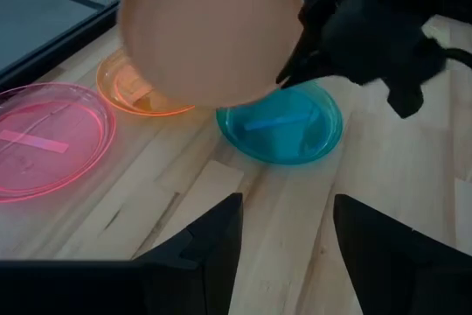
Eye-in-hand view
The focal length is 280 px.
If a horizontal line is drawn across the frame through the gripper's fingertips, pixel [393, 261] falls below it.
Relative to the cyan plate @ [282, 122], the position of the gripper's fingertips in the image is lower.
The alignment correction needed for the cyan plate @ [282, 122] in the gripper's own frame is 0.4 inches right and 0.9 inches down.
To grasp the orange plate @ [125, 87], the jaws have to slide left.
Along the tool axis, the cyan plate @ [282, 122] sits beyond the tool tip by 10.2 inches.
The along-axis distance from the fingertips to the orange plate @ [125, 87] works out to 10.9 inches.
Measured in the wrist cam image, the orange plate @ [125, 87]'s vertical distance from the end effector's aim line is 0.8 inches up.
